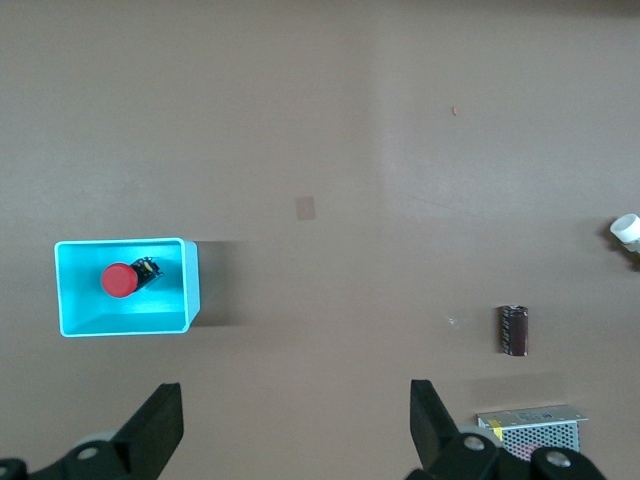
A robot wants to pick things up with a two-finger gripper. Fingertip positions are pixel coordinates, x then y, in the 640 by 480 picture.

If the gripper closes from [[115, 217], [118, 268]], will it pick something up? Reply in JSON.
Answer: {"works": false, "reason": "finger_hits_object"}

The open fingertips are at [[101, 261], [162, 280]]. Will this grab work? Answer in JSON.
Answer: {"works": true}

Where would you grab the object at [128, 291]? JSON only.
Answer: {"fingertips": [[123, 252], [140, 301]]}

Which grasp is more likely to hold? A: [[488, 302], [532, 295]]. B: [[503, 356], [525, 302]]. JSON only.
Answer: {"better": "B", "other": "misses"}

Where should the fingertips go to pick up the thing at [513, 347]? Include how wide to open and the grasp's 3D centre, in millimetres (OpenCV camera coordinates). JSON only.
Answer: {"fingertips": [[490, 330], [533, 326]], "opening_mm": 60, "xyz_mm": [251, 112, 512]}

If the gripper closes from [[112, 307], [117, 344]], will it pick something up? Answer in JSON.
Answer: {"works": true}

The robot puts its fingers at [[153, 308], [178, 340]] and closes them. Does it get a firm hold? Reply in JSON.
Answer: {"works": true}

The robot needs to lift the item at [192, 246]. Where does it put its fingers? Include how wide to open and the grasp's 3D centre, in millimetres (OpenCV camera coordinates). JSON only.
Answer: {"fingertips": [[122, 339], [123, 312]], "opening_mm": 34, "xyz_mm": [-241, 99, 464]}

